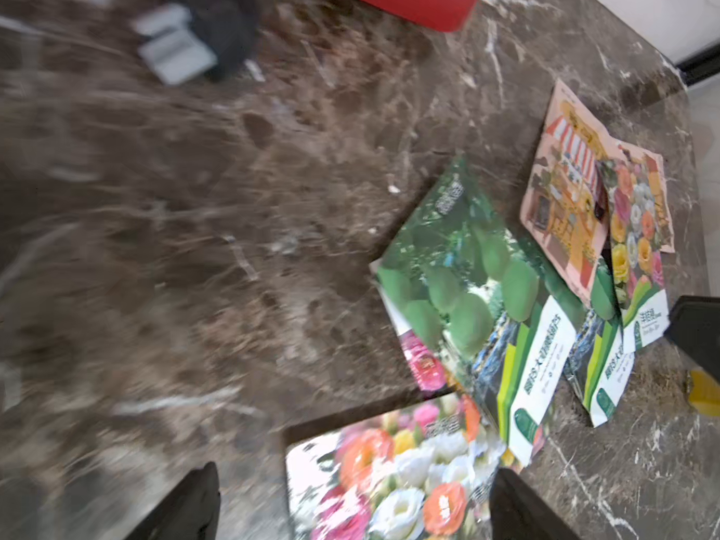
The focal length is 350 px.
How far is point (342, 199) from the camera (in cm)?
19.8
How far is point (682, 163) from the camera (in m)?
0.467
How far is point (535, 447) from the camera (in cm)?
26.7
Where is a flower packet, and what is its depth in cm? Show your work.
Location: (636, 255)
Endpoints: (624, 159), (648, 343)
Size in the image = sqrt((648 - 624)^2 + (343 - 159)^2) = 186 px
Actual size: about 17.6 cm
Depth = focal length * actual size / size in the image = 350 * 17.6 / 186 = 33.1 cm
